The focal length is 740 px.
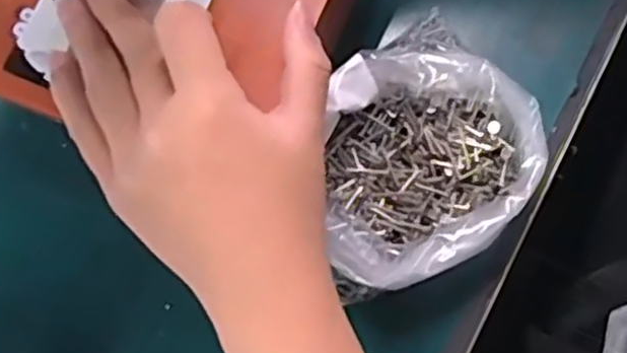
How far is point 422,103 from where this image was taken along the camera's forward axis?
33.6 centimetres

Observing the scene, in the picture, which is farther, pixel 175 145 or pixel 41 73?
pixel 41 73

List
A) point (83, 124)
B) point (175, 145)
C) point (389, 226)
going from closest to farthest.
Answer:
point (175, 145)
point (83, 124)
point (389, 226)

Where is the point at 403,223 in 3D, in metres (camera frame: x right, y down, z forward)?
(0.041, 0.021, 0.330)

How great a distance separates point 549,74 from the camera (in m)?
0.362

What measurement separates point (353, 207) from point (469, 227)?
0.172 ft

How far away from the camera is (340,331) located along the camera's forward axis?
0.937ft

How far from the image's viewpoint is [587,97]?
1.164 ft

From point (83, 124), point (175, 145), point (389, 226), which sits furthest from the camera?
point (389, 226)

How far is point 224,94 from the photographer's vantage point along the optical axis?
26.9 centimetres

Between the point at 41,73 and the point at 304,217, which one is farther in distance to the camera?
the point at 41,73

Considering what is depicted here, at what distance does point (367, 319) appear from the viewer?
0.351 m

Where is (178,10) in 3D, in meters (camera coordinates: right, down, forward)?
(-0.048, -0.060, 0.276)

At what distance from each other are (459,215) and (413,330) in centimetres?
6.2

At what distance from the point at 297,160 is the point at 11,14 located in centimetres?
13.8

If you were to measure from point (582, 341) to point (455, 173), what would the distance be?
0.590 ft

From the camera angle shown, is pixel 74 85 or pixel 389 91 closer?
pixel 74 85

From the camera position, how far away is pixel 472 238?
12.42 inches

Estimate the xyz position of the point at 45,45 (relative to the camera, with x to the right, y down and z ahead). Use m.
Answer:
(-0.106, -0.053, 0.313)

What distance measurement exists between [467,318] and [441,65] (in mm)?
121

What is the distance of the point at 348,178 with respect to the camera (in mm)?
337

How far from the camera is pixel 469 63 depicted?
323mm

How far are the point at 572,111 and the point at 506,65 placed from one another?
41 millimetres
